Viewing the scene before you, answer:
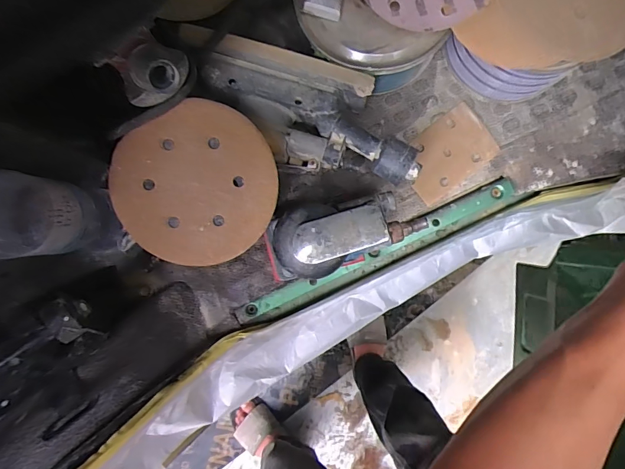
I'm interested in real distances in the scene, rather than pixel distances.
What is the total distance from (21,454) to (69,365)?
0.234 ft

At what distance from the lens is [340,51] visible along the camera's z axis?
40.3 centimetres

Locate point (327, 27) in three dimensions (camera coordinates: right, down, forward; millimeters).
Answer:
(14, -198, 405)

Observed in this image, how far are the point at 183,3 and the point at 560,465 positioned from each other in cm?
46.1

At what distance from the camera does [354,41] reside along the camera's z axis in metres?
0.40

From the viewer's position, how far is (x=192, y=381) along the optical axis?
0.42 meters

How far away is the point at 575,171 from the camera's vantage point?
0.46 metres

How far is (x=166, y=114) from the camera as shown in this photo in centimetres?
37.2

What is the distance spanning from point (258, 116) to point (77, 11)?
0.16 metres

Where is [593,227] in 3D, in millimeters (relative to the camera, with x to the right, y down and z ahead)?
(319, -8, 480)

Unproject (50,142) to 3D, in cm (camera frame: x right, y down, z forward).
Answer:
(-19.7, -7.0, 31.9)

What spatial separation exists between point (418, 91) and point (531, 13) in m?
0.13

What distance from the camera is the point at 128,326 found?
1.300 feet

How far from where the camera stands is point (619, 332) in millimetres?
274

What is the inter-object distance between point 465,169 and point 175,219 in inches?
12.05

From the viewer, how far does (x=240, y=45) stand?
15.80 inches

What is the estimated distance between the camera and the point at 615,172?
458mm

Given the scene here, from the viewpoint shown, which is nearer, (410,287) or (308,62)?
(308,62)

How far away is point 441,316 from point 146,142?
1000 millimetres

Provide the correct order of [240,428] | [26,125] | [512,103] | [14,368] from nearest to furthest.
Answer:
[26,125], [14,368], [512,103], [240,428]

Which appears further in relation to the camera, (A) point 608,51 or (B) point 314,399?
(B) point 314,399

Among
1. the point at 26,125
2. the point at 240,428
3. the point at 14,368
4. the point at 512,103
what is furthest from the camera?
the point at 240,428

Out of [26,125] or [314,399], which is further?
[314,399]
